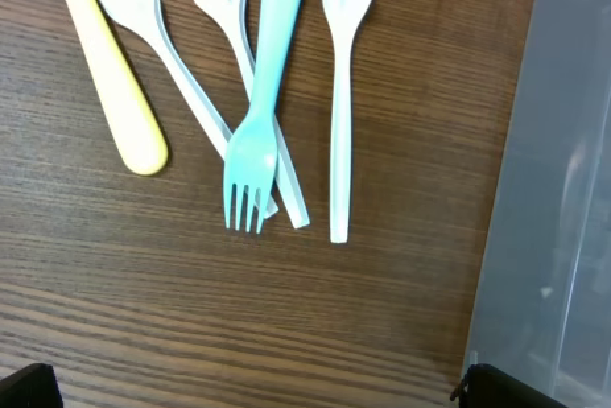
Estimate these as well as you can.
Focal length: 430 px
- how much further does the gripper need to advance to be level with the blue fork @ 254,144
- 5 inches
